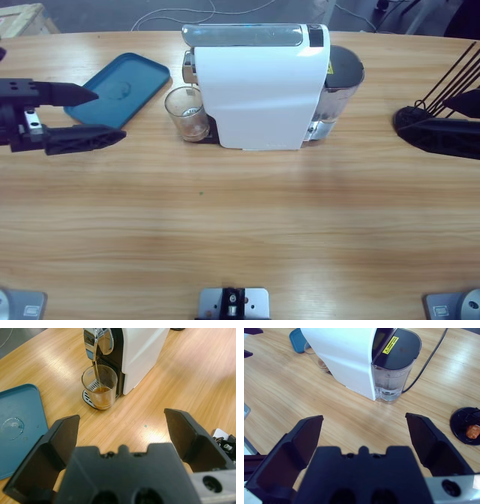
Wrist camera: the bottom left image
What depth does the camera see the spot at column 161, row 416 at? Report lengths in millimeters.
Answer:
326 millimeters
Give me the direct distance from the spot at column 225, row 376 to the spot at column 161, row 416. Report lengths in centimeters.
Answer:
31.8 centimeters
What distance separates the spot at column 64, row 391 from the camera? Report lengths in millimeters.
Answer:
329 millimeters
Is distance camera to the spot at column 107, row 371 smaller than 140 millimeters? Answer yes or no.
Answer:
No
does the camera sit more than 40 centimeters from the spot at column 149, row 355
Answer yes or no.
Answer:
No
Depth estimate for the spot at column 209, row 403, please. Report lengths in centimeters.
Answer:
35.2 centimeters
